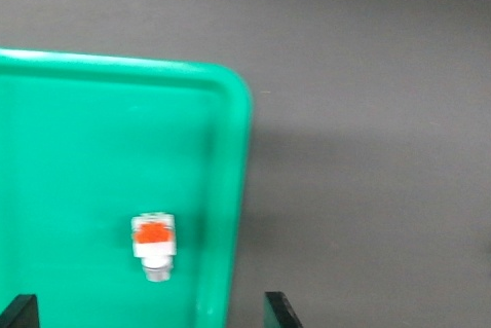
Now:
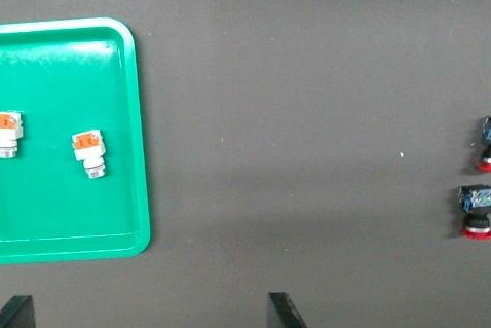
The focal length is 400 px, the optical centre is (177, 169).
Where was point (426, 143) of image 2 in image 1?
out of view
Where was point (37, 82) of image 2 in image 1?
[92, 136]
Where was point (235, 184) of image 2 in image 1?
[340, 304]
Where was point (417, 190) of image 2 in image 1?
out of view
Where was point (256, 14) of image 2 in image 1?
[423, 87]
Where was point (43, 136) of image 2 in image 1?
[89, 210]
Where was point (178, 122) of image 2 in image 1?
[281, 217]
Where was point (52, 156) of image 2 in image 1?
[97, 238]
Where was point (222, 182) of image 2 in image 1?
[323, 300]
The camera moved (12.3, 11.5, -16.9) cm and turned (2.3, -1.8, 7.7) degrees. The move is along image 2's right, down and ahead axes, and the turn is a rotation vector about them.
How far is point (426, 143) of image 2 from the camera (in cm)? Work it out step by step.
Same point in image 1: out of view, so can't triangulate
Estimated depth: about 57.1 cm
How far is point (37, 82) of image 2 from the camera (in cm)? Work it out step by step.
Same point in image 1: (92, 136)
Lens distortion: small
Without the rotation = (92, 136) rotated by (-2.3, 1.8, -7.7) degrees = (103, 163)
Shift in y = 163 - 82 = 81 px
Pixels from centre = 163 - 169 = -6 px
Depth = (focal length * move down - pixels from centre * move ahead) / shift = (400 * 11.5 - (-6) * (-16.9)) / 81 = (4600 - 101.4) / 81 = 4498.6 / 81 = 55.5 cm
